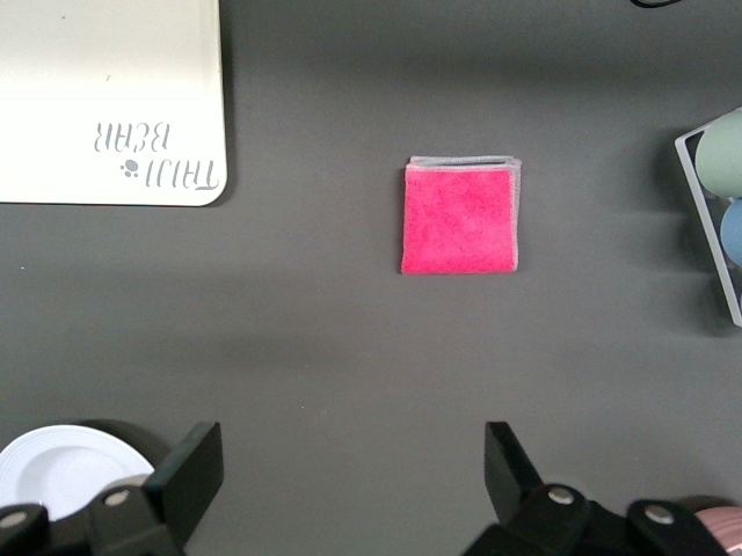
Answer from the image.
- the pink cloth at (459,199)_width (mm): 116
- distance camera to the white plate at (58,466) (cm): 55.3
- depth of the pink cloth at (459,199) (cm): 46.5
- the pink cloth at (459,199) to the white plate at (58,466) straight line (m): 0.583
